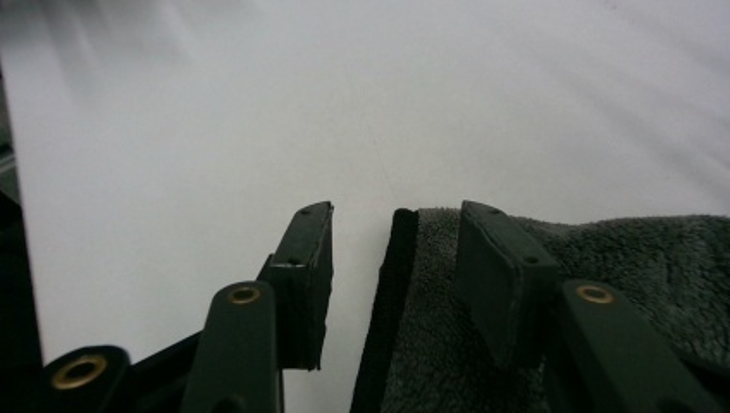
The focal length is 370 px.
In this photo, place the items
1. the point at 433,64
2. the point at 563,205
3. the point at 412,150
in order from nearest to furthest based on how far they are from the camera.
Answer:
1. the point at 563,205
2. the point at 412,150
3. the point at 433,64

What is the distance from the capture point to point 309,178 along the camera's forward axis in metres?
0.180

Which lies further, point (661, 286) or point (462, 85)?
point (462, 85)

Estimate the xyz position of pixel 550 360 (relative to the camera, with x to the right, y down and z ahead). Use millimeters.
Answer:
(36, 30, 72)

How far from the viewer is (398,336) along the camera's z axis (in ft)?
0.375

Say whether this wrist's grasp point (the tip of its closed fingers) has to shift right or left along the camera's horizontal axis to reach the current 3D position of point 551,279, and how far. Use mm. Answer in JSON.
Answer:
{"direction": "right", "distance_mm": 27}

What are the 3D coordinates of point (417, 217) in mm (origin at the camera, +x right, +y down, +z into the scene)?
(21, 4, 147)

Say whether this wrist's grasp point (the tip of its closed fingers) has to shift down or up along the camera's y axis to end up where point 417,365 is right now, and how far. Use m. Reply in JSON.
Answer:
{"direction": "down", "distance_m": 0.037}

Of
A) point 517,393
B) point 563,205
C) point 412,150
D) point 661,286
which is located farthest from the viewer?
point 412,150

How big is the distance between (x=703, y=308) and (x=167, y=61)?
28.4 centimetres

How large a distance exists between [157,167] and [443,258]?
154mm

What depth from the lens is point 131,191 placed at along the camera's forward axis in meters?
0.188

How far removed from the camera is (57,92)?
0.758 feet

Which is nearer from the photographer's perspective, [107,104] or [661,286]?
[661,286]

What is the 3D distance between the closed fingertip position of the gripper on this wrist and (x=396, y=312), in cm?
2.7

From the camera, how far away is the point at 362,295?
0.150 m

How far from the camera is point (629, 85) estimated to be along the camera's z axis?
185mm

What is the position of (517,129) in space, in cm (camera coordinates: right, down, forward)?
(7.4, -3.7, 18.0)

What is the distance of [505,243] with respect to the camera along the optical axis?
0.079 metres

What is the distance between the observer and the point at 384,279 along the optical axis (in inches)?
5.18

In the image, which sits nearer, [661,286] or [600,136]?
[661,286]

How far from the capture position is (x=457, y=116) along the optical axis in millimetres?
187

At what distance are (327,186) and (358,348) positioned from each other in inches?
2.91

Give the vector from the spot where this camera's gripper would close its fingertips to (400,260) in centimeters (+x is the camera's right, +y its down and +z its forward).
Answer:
(0.4, 1.1, 2.3)

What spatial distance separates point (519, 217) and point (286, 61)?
0.158 meters

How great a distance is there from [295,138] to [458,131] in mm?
82

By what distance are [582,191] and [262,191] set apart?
0.144 metres
